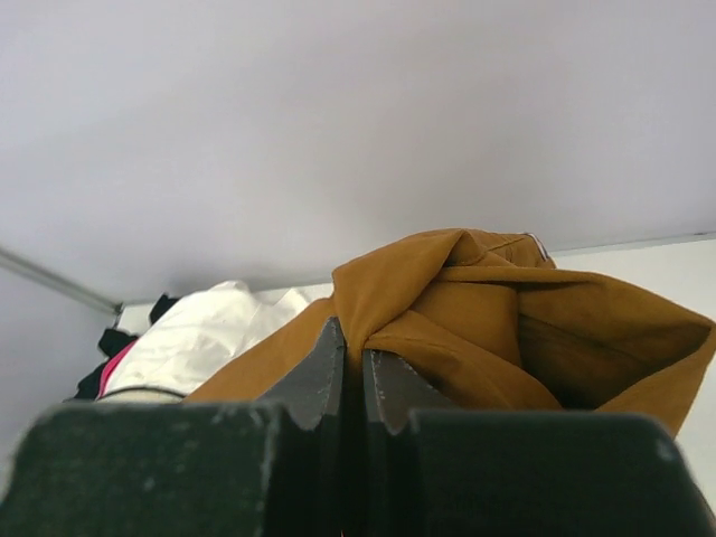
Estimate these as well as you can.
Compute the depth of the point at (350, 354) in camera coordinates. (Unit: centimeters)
approx. 10.8cm
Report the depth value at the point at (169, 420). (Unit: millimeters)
approx. 33mm
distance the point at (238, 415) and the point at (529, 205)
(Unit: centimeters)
approx. 55.7cm
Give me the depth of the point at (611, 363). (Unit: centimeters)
approx. 14.7cm
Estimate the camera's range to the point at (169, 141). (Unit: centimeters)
approx. 49.6cm
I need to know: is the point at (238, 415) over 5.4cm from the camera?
no
